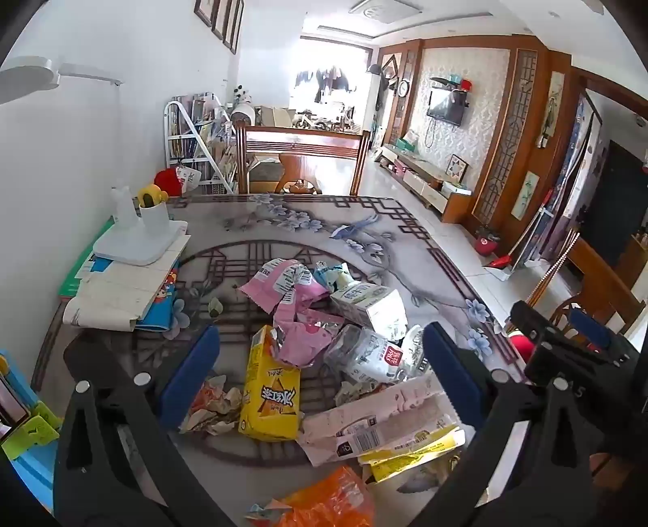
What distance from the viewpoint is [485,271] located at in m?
1.902

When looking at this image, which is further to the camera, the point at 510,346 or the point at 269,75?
the point at 269,75

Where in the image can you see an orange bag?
(328, 503)

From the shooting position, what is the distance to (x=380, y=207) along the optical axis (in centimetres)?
75.1

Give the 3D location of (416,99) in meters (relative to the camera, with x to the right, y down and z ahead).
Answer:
(1.527, -2.496, 3.247)

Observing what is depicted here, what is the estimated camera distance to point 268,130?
0.664m

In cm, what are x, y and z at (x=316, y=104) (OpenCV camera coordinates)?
(-10.8, -308.3, 448.5)

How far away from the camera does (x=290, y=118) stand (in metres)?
2.999

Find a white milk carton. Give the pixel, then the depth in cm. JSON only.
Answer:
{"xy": [371, 304], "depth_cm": 29.8}

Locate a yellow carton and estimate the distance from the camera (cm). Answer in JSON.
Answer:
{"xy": [271, 397], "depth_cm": 22.7}

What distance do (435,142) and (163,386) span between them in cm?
375.2

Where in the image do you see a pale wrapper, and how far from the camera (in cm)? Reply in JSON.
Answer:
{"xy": [381, 426], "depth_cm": 17.6}

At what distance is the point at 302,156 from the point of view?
732mm

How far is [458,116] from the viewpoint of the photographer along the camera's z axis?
8.054 feet

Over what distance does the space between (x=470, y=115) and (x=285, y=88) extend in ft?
8.598

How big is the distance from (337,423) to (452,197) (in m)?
2.709

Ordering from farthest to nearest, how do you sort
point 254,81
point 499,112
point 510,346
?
point 254,81 → point 499,112 → point 510,346

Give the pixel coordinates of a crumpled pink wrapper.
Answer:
[300,308]

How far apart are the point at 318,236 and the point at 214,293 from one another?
271mm

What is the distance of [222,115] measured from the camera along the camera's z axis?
1.501m

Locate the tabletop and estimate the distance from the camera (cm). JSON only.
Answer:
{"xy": [405, 239], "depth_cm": 61.8}

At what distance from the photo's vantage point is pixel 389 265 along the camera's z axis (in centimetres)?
51.8

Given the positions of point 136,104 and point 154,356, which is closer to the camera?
point 154,356
